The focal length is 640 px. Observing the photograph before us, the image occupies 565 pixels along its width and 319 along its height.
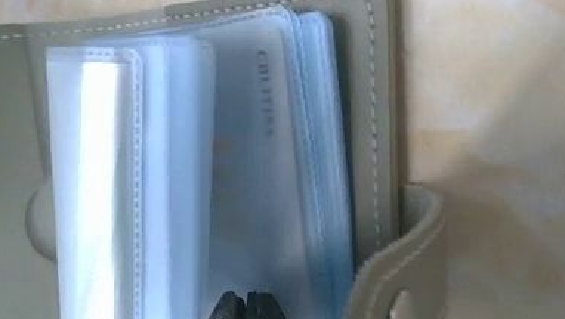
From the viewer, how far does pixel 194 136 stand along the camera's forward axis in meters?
0.132

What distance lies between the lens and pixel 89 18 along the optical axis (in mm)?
174

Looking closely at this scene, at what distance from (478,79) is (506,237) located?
30 mm

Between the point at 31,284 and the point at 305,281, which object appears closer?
the point at 305,281

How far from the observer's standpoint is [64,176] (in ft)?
0.461

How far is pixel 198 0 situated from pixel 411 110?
0.058 metres

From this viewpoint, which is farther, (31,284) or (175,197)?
(31,284)

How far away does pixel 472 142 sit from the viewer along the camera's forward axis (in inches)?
4.84

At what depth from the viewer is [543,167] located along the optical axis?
117mm

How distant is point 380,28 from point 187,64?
38mm

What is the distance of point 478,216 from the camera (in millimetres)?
125

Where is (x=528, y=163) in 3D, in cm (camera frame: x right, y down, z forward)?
(4.5, 0.1, 11.8)

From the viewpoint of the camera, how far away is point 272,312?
0.125 m

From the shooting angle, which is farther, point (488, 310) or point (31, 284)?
point (31, 284)

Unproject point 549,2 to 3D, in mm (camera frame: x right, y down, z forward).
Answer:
(45, -27, 112)

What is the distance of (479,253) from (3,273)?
0.120 m

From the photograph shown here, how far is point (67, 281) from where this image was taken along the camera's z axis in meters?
0.146

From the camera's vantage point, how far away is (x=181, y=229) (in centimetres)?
13.6

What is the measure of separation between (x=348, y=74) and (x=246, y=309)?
0.052m

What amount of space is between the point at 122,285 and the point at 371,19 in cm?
7.7

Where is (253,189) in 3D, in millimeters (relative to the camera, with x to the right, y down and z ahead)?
(-6, 7, 138)
